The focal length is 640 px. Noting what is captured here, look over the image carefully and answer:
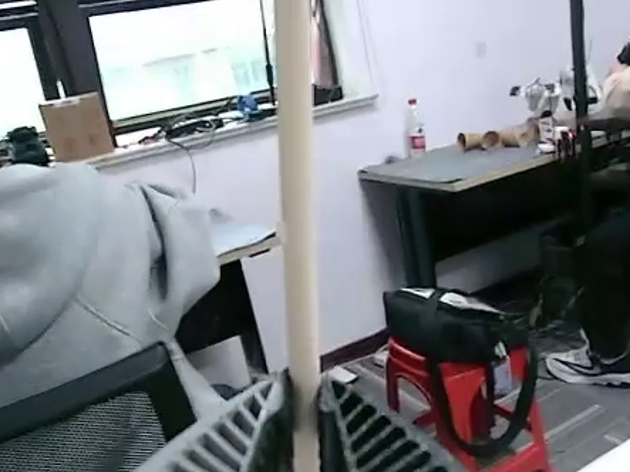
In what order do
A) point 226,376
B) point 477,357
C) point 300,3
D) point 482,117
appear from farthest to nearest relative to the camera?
1. point 482,117
2. point 226,376
3. point 477,357
4. point 300,3

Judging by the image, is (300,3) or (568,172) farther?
(568,172)

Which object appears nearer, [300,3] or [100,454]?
[300,3]

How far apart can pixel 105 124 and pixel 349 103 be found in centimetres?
83.8

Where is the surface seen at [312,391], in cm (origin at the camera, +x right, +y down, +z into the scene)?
(-0.1, 3.1, 12.6)

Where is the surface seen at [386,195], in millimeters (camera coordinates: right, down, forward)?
(270, -153, 2432)

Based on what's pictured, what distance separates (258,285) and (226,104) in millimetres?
630

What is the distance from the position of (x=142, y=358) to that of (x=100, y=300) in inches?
8.90

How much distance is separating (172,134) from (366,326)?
1.022 m

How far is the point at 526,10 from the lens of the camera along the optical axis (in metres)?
2.577

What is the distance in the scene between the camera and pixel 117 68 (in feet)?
6.747

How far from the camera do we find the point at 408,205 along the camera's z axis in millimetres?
2287

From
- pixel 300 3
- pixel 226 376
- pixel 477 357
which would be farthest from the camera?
pixel 226 376

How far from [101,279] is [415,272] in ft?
5.622

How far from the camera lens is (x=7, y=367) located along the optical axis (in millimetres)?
696

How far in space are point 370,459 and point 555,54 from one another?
2839mm

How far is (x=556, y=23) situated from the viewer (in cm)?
263.4

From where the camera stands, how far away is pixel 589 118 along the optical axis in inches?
77.40

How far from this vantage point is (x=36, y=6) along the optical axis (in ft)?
6.319

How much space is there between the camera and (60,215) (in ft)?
2.386

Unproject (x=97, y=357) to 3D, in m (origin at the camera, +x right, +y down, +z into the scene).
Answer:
(-0.249, 0.140, 0.741)

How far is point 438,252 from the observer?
2375mm

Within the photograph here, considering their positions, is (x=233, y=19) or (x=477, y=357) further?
(x=233, y=19)
